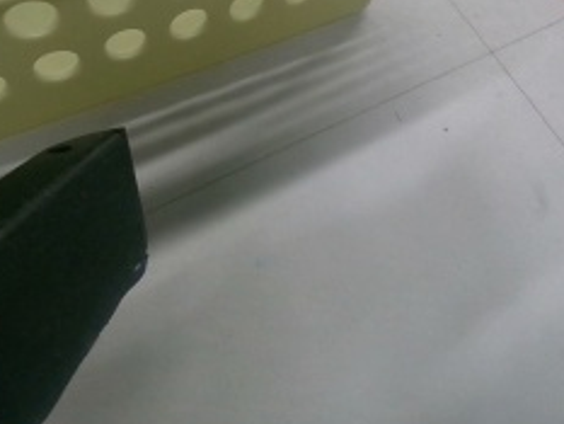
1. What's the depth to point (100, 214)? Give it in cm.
8.0
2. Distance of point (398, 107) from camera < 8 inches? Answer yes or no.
yes
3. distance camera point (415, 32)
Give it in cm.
16.0
